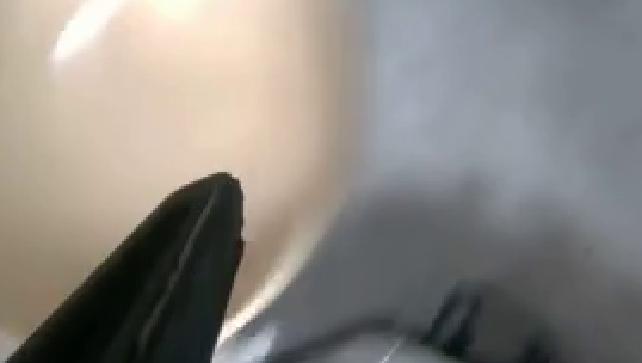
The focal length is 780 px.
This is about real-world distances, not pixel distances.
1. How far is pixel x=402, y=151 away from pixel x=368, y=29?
5.5 in
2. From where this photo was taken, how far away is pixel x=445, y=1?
31.7 in
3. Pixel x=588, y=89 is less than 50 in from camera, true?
Yes
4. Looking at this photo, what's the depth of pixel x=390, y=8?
32.7 in
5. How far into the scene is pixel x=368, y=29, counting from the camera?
33.3 in
